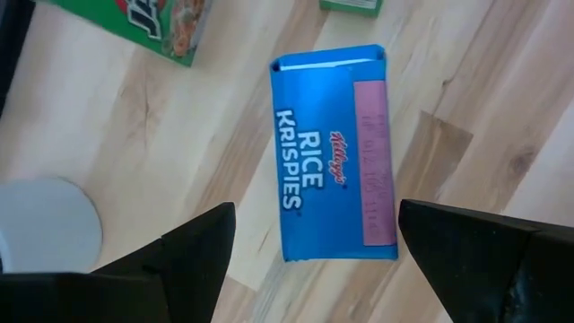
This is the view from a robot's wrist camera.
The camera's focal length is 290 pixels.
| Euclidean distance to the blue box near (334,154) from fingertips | 27 millimetres. |
